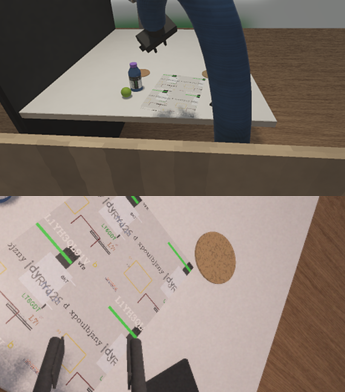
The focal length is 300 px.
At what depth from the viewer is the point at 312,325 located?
7.694 feet

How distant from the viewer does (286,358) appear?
2124mm

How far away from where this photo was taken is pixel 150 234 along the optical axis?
18.05 inches

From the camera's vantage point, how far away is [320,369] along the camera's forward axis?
92.01 inches

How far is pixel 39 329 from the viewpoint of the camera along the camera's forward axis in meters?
0.344

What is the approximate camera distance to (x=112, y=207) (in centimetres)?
42.0

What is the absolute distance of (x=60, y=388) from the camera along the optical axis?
356 mm

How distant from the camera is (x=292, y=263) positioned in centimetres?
67.3

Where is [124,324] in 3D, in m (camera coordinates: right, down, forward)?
(-0.071, 0.042, 0.417)

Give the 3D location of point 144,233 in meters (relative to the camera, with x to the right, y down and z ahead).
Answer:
(-0.045, -0.095, 0.452)

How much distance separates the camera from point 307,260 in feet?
7.884
